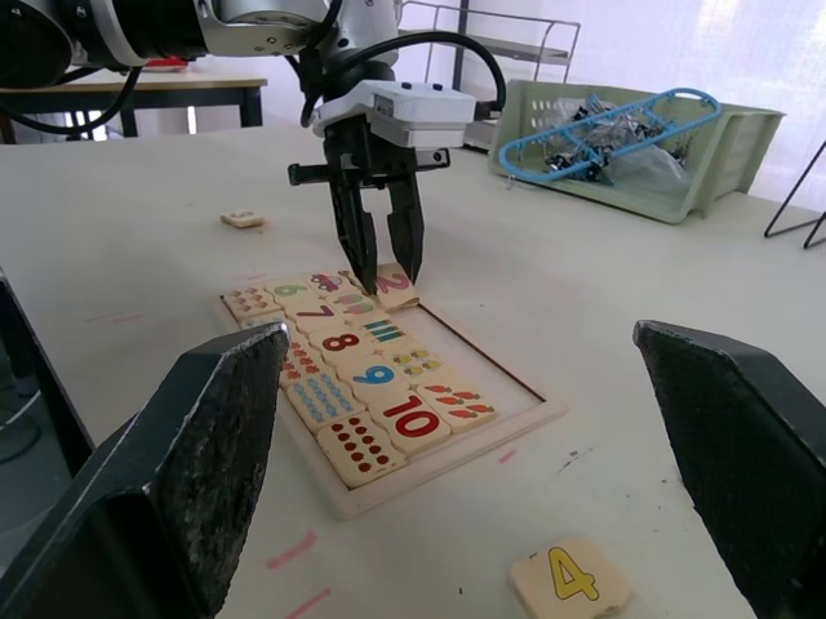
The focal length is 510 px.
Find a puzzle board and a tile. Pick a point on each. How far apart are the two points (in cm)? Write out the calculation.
Puzzle board: pixel (443, 435), depth ≈ 23.1 cm
Tile: pixel (356, 445), depth ≈ 22.2 cm
Offset in the image plane ≈ 3.9 cm
Depth offset = 23.1 − 22.2 = 0.9 cm
Distance = √(offset in the image plane² + depth offset²) = √(3.9² + 0.9²) = 4.0 cm
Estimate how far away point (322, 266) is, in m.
0.392
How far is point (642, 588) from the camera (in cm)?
17.7
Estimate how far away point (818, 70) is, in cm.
65.1
